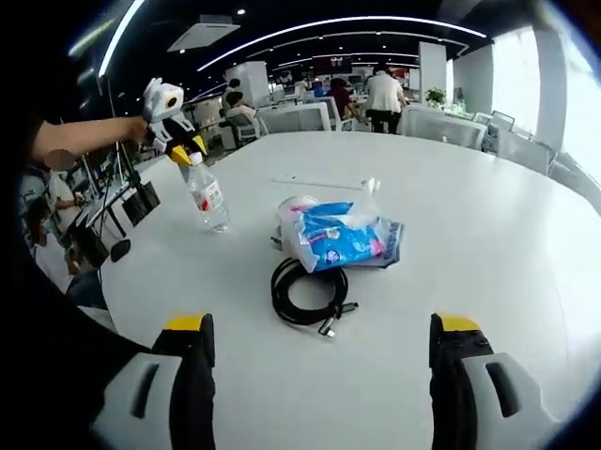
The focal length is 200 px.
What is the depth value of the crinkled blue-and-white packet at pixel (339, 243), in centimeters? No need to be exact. About 24 centimeters from the camera.
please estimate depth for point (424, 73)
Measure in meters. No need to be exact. That's 3.08 meters.
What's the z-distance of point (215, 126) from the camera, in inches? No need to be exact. That's 152 inches.
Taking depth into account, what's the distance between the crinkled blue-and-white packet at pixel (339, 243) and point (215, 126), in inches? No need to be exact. It comes to 199 inches.
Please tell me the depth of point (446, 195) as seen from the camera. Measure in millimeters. I'd estimate 430 millimeters.
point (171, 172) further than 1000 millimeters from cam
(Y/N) Y.
